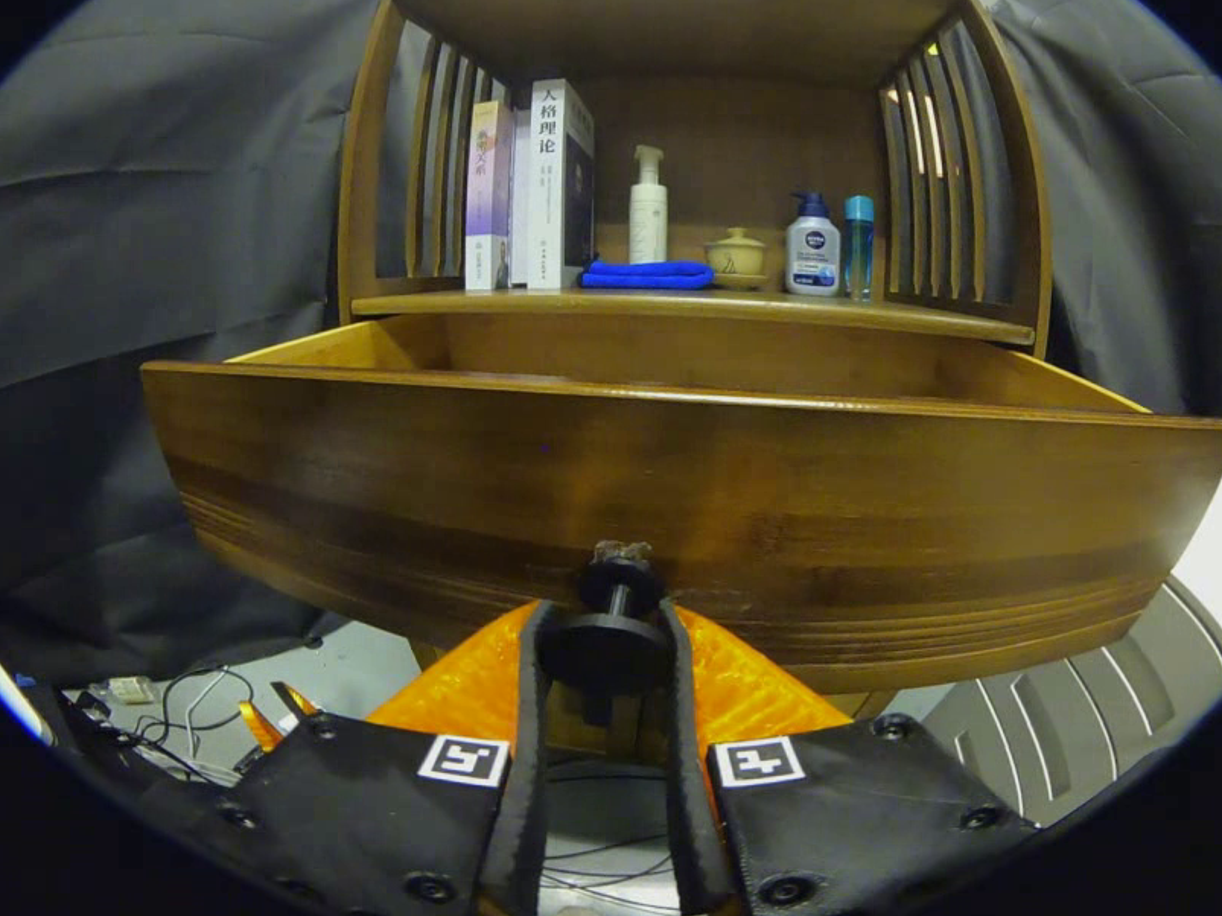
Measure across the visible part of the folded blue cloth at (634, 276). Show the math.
Real span ≈ 13.7 cm
Edges: (580, 276), (714, 276)
Apparent span = 714 - 580 = 134 px
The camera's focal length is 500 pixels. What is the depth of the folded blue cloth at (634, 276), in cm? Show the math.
Depth = focal length × real span / apparent span = 500 × 13.7 / 134 = 51.1 cm
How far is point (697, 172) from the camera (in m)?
0.59
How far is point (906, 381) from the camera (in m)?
0.39
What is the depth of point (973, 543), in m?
0.15
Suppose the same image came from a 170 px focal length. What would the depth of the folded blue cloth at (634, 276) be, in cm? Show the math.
Depth = focal length × real span / apparent span = 170 × 13.7 / 134 = 17.4 cm
